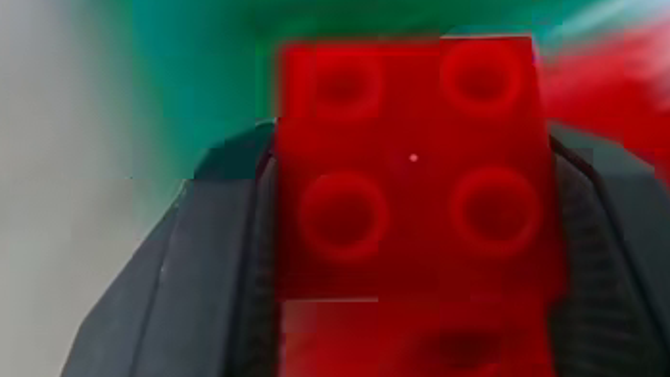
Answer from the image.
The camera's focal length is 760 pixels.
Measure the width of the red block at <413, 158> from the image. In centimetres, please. ~3.0 centimetres.
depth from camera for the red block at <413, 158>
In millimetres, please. ~84 millimetres.
